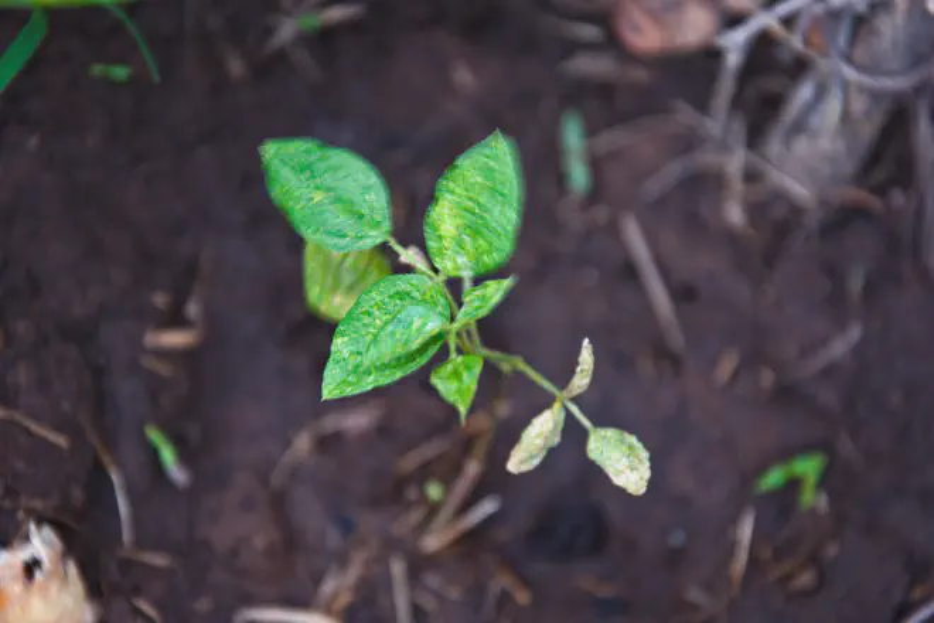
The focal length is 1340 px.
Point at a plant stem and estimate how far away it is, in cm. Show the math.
Pixel: (535, 378)
Edges: (480, 347), (593, 426)
Size in the image = √((593 − 480)² + (426 − 347)²) = 138 px
Real size ≈ 3.4 cm
Depth = focal length × real size / size in the image = 1340 × 3.4 / 138 = 33.0 cm
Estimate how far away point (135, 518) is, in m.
0.378
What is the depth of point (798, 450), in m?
0.422
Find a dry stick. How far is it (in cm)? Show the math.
Pixel: (653, 283)
Edges: (623, 213), (682, 356)
Size in the image = √((682 − 623)² + (356 − 213)²) = 155 px
Real size ≈ 5.0 cm
Depth = focal length × real size / size in the image = 1340 × 5.0 / 155 = 43.2 cm
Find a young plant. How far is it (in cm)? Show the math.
Pixel: (423, 295)
Edges: (273, 139), (641, 493)
Size in the image = √((641 − 273)² + (493 − 139)²) = 511 px
Real size ≈ 12.0 cm
Depth = focal length × real size / size in the image = 1340 × 12.0 / 511 = 31.5 cm
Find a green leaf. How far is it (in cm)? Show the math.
Pixel: (476, 210)
Edges: (454, 276), (501, 133)
Size in the image = √((501 − 454)² + (276 − 133)²) = 151 px
Real size ≈ 3.5 cm
Depth = focal length × real size / size in the image = 1340 × 3.5 / 151 = 31.1 cm
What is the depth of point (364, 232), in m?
0.316
